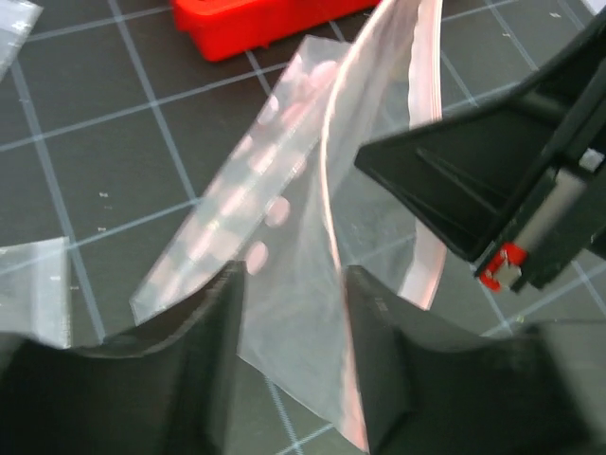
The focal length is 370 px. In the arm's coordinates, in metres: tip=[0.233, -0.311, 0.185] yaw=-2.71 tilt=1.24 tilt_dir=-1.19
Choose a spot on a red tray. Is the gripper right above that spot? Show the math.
Red tray: pixel (223, 27)
Spot straight below the gripper: (268, 322)
Gap right in the picture ≈ -0.051 m
Gap up in the picture ≈ 0.250 m
Picture right, in the arm's axes = (cos(yaw), sin(yaw)) = (cos(-2.71), sin(-2.71)) = (-0.908, -0.418)
Picture up, in the arm's axes = (-sin(yaw), cos(yaw)) = (0.418, -0.908)
Move = gap right · picture right + gap up · picture up = -0.051 · (-0.908, -0.418) + 0.250 · (0.418, -0.908) = (0.151, -0.206) m
Goal = tip + move = (0.233, -0.311) + (0.151, -0.206) = (0.384, -0.517) m
Distance to move = √(0.151² + (-0.206)²) = 0.255 m
Lined up (within 0.02 m)? 0.255 ≥ 0.02, so no
